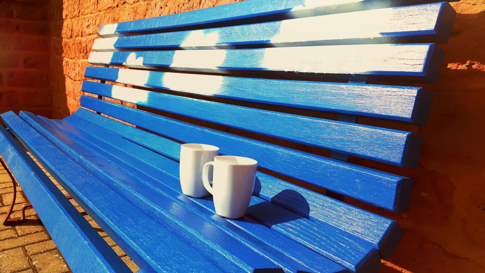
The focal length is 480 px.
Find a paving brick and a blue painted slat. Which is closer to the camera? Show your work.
Paving brick: pixel (40, 247), depth ≈ 208.9 cm
Blue painted slat: pixel (296, 61), depth ≈ 154.6 cm
Compare the depths: 154.6 < 208.9
Answer: blue painted slat
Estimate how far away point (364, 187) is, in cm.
129.5
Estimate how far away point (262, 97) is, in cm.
161.8
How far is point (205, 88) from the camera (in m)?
1.90
